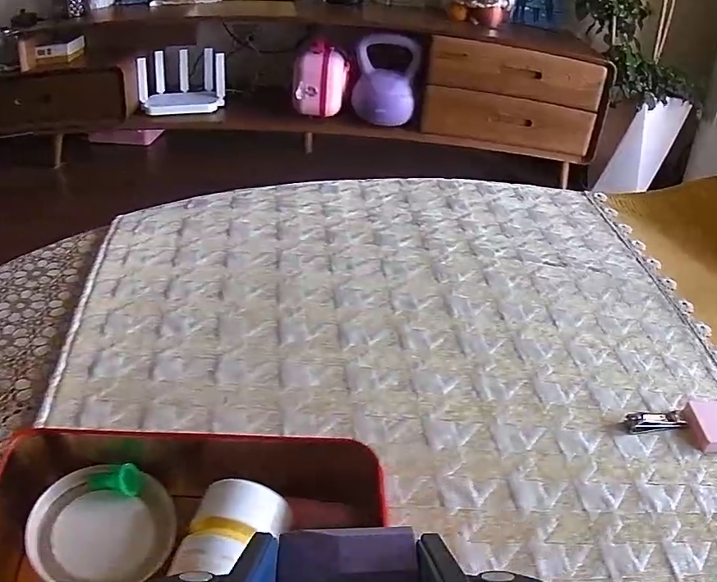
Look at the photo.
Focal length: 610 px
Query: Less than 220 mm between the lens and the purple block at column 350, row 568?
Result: Yes
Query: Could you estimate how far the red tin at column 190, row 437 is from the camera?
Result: 272 mm
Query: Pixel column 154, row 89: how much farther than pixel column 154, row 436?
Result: 1478 mm
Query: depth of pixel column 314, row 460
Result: 282 mm
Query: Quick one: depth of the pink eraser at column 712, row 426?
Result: 381 mm
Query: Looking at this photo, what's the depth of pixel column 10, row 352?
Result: 403 mm
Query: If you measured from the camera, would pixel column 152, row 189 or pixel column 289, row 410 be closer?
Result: Pixel column 289, row 410
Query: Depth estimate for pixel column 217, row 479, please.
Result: 290 mm
